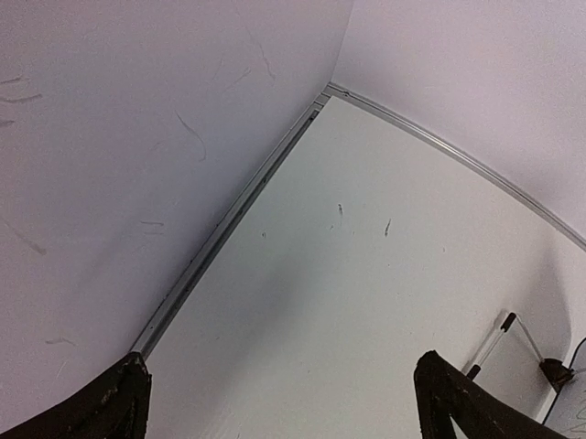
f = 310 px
The camera sees the spot at pixel 367,381 at a depth of 27.4 cm.
The camera sees the spot at pixel 467,414 at a depth of 5.9 cm.
The camera sees the spot at pixel 249,65 at a depth of 24.2 cm.
The camera sees the spot at pixel 324,348 at a depth of 28.7 cm.
